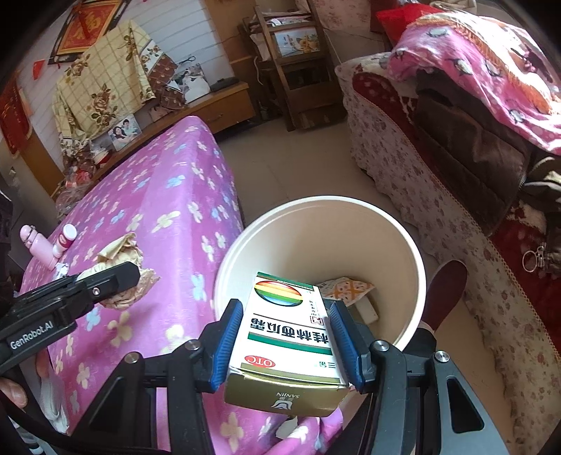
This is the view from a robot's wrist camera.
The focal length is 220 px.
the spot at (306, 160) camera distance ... 103 cm
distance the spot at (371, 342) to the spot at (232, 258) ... 25 cm
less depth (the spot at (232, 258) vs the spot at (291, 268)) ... the spot at (232, 258)
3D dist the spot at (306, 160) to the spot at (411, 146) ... 68 cm
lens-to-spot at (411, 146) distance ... 41 cm
